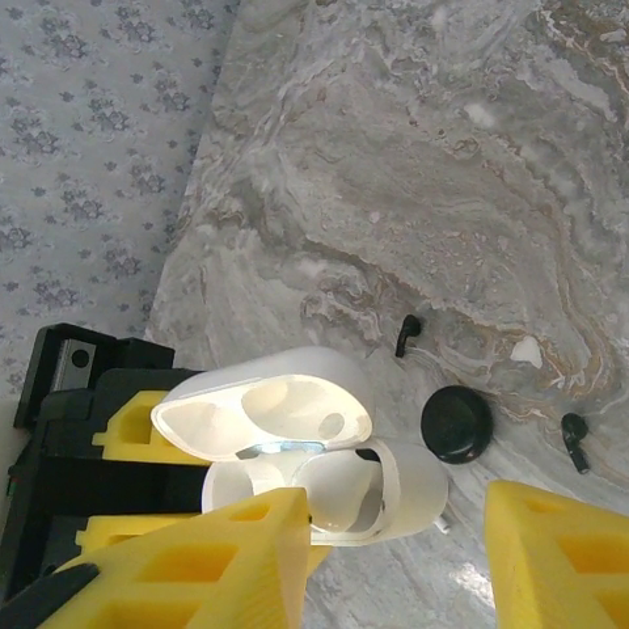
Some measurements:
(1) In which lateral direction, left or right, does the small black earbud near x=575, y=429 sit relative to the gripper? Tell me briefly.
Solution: Relative to my fingers, the small black earbud near x=575, y=429 is on my right.
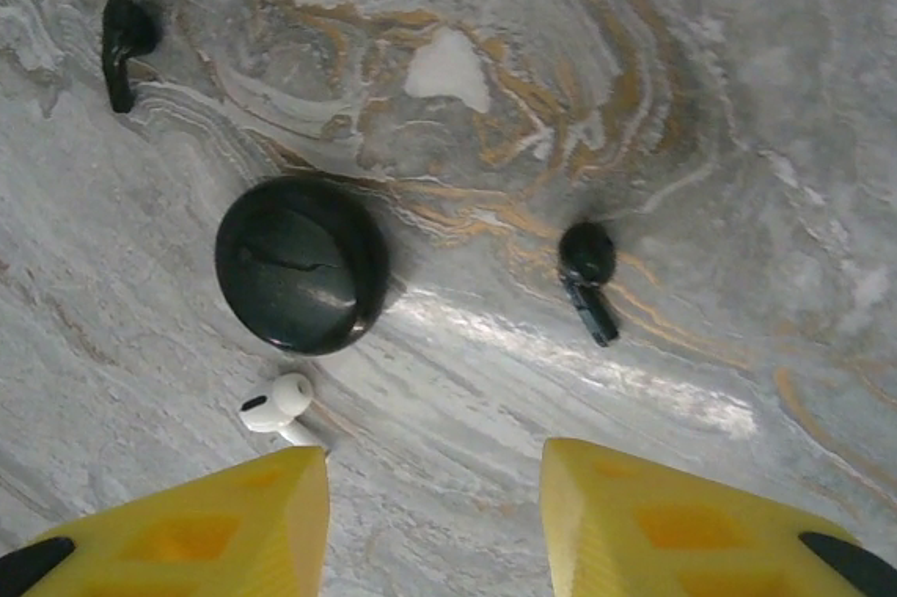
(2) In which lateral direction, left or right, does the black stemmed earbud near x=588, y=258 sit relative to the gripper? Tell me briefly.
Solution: Relative to my fingers, the black stemmed earbud near x=588, y=258 is on my right.
